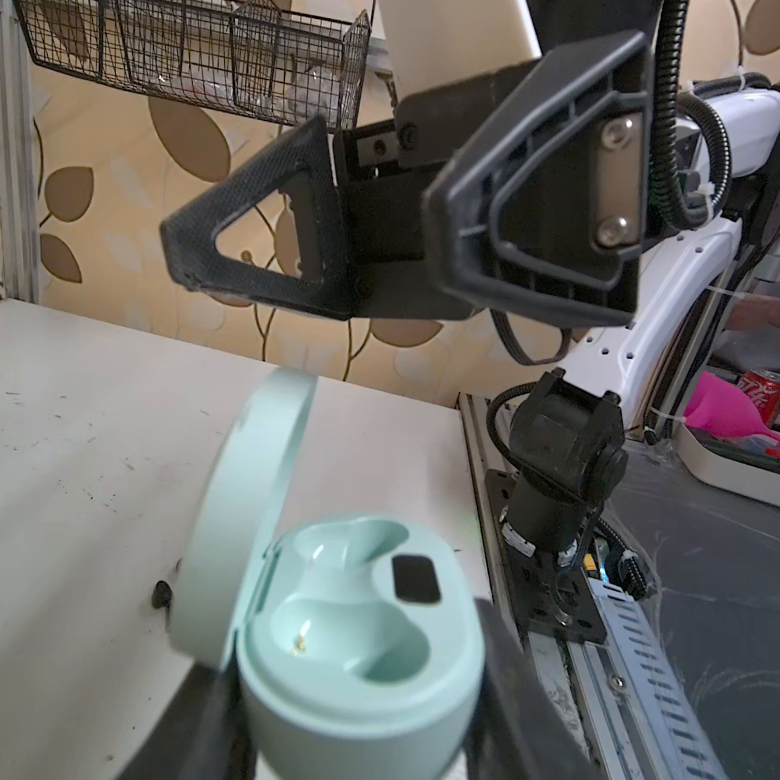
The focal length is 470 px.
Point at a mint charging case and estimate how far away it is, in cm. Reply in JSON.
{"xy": [337, 611], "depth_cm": 7.6}
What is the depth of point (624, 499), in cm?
55.5
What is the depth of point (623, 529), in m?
0.50
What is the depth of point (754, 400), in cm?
75.7
